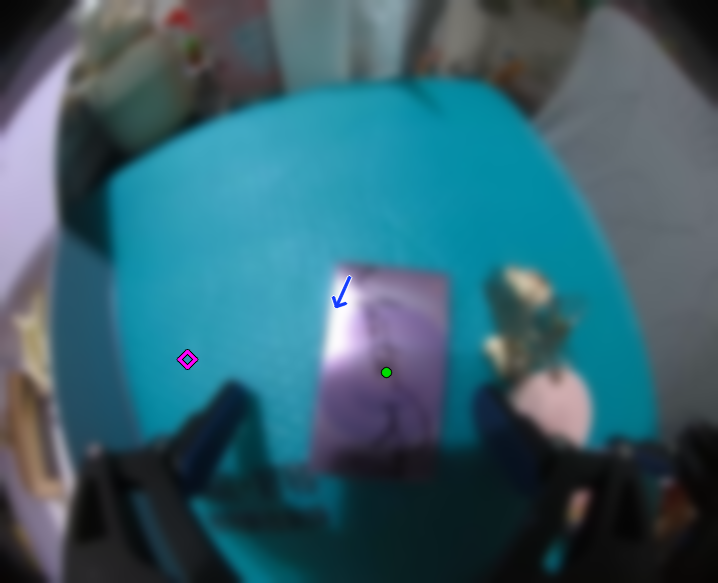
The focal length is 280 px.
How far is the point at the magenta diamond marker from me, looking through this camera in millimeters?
115 millimeters
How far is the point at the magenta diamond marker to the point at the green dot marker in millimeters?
96 millimeters
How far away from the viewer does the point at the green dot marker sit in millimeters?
101 millimeters
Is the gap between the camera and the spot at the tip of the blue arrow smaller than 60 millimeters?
No
